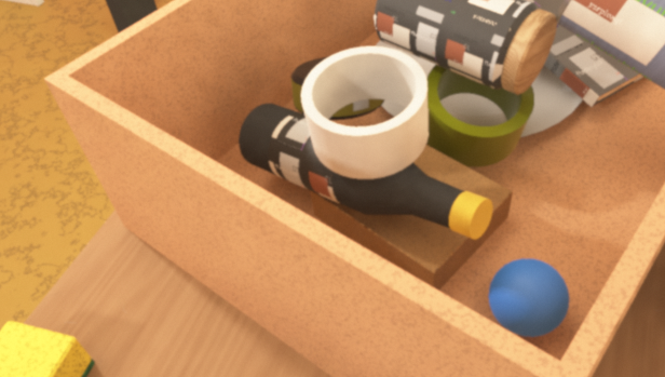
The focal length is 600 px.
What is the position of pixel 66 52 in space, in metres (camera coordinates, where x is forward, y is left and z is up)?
(2.166, 0.943, 0.482)

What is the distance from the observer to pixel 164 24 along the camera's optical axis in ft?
1.604

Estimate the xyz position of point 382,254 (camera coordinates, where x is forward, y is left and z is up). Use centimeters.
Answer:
(49.8, -4.2, -5.4)

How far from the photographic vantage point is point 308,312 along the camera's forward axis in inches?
15.48

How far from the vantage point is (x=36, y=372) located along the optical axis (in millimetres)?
427

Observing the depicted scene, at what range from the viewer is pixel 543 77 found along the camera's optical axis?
645mm

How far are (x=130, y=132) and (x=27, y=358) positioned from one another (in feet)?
0.603

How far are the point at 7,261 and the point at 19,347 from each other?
49.18 inches

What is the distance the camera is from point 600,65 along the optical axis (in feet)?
1.998

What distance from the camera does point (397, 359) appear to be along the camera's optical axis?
0.346 metres

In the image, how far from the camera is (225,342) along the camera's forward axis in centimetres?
47.4

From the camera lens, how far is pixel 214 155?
0.604 meters

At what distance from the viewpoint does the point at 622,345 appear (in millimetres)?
443

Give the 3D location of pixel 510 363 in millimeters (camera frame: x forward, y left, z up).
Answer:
(267, -79, -78)

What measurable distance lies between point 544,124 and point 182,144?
0.363m

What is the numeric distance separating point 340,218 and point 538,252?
6.60 inches
